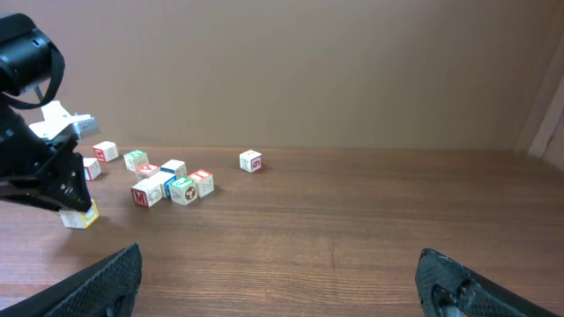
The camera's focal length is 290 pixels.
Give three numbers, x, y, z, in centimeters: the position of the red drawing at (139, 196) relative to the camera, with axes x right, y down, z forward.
-21.0, 5.9, 42.8
